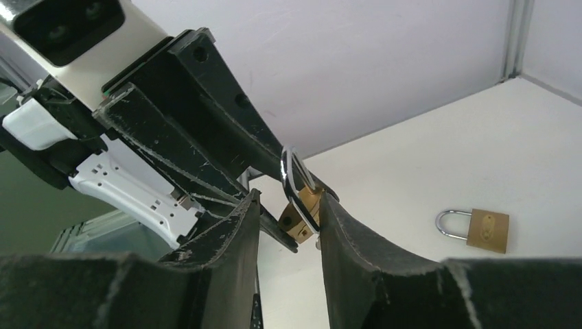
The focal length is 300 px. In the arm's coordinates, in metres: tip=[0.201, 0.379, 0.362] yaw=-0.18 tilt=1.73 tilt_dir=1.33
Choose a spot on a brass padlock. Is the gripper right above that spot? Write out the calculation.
Brass padlock: at (486, 236)
Going straight down, the gripper lands at: (290, 199)
Offset right in the image ~ 0.187 m
Offset up in the image ~ 0.157 m (as if seen from straight overhead; perspective puts the point's pixel below the landing spot)
Image right, in the arm's axes = (cos(yaw), sin(yaw)) = (cos(-0.18), sin(-0.18)) = (0.984, -0.179)
Image up, in the arm's axes = (-sin(yaw), cos(yaw)) = (0.179, 0.984)
Move = offset right * image right + offset up * image up = 0.187 * (0.984, -0.179) + 0.157 * (0.179, 0.984) = (0.212, 0.121) m
Target = tip + move = (0.201, 0.379) + (0.212, 0.121) = (0.413, 0.500) m
Length of the move = sqrt(0.212**2 + 0.121**2) = 0.244 m
Lined up (within 0.02 m)? 0.244 >= 0.02, so no
